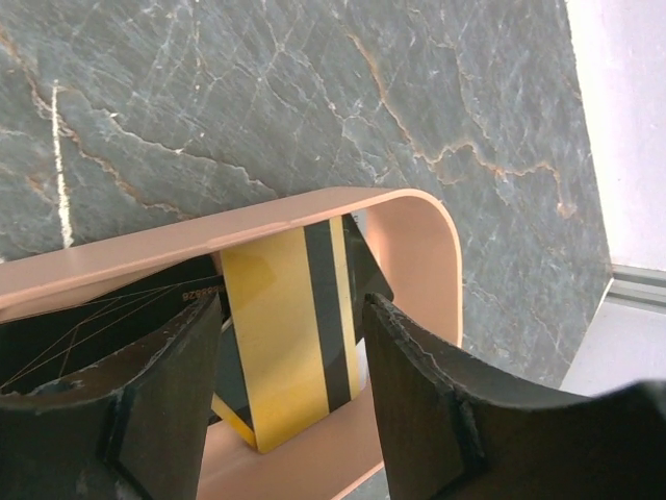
Q1. Tell me which of point (24, 149) and point (412, 375) is more distant from the lens.
A1. Point (24, 149).

Q2. If I'm looking through this camera, how far away is point (487, 290)?
A2. About 292 millimeters.

Q3. When you look at this photo, can you tell me which of the two, point (72, 147) or point (605, 316), is positioned farther away from the camera that took it?
A3. Point (605, 316).

